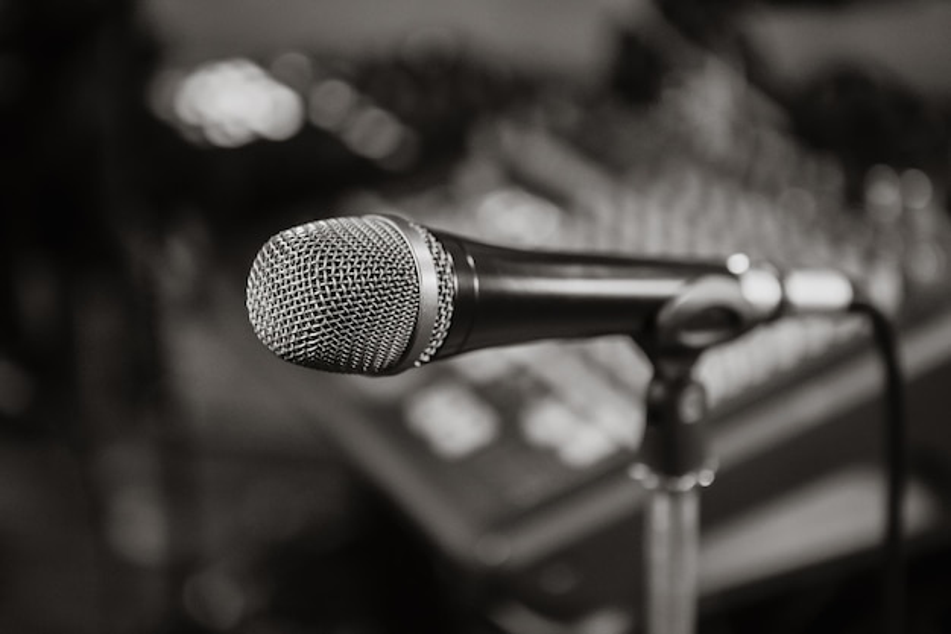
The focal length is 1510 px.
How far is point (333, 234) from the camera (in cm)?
49.7
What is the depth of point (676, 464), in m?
0.582
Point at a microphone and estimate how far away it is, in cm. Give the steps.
Pixel: (494, 297)
Endpoints: (248, 292), (849, 297)
Apparent size = √((849 − 248)² + (297 − 292)²) = 601 px
Actual size ≈ 19.9 cm
Distance = focal length × actual size / apparent size = 1510 × 19.9 / 601 = 50.0 cm
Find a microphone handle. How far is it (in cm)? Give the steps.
Pixel: (558, 292)
Endpoints: (454, 301), (731, 277)
Apparent size = √((731 − 454)² + (301 − 277)²) = 278 px
Actual size ≈ 9.5 cm
Distance = focal length × actual size / apparent size = 1510 × 9.5 / 278 = 51.6 cm
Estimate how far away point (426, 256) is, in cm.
48.2
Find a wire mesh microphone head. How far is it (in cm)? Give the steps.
Pixel: (353, 295)
Endpoints: (248, 295), (453, 294)
Apparent size = √((453 − 248)² + (295 − 294)²) = 205 px
Actual size ≈ 6.6 cm
Distance = focal length × actual size / apparent size = 1510 × 6.6 / 205 = 48.6 cm
